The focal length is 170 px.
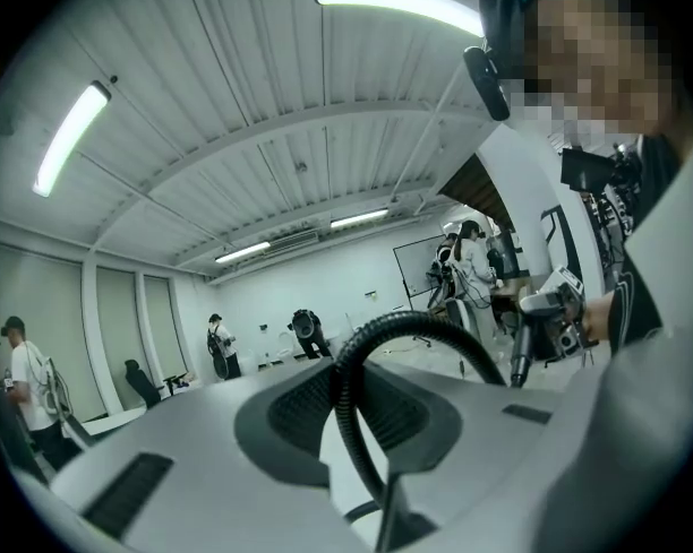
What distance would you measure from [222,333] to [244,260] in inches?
66.65

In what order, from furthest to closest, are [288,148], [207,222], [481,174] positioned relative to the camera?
1. [481,174]
2. [207,222]
3. [288,148]

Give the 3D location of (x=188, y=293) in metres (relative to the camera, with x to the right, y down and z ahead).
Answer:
(-3.246, 0.358, 2.742)

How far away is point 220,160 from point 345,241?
122.81 inches

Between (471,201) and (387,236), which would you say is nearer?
(471,201)

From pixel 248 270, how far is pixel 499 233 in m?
5.45

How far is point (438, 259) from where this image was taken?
2.42m

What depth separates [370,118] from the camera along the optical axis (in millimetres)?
1197

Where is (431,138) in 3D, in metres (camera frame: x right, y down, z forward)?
(1.156, -1.857, 1.773)

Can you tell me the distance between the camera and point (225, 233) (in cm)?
251.4

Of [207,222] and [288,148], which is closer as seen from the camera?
[288,148]

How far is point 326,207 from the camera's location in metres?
2.67

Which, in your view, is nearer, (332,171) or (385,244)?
(332,171)

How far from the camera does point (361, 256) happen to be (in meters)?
4.07

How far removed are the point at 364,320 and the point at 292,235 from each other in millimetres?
2430

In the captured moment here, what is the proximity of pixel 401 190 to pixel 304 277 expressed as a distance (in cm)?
276.6

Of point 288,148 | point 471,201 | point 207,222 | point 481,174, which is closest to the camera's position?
point 288,148

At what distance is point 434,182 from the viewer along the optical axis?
2785 millimetres

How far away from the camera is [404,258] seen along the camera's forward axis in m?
2.70

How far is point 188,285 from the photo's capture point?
2799 millimetres

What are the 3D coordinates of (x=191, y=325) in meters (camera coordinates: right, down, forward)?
(-3.045, 0.972, 2.601)

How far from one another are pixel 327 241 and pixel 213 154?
2869 mm

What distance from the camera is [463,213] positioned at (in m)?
3.83
